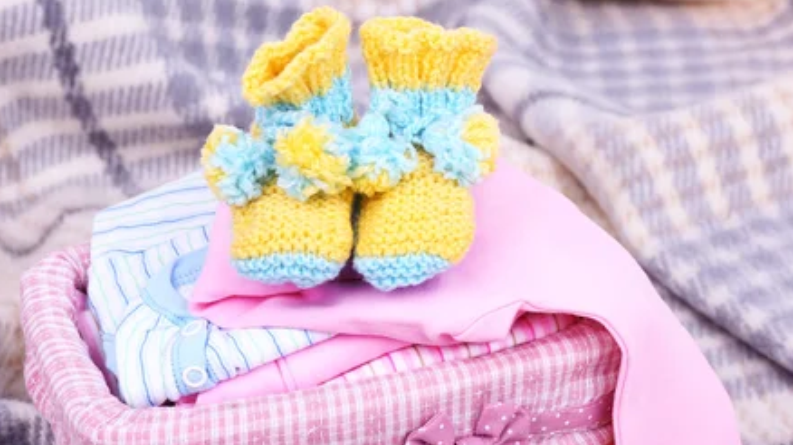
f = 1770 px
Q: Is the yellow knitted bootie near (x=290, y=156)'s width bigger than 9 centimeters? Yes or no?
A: no
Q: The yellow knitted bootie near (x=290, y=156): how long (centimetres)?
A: 10.4
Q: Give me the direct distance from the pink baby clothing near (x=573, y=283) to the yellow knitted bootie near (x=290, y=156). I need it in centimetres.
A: 12.5
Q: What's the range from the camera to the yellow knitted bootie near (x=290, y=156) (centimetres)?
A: 65.4
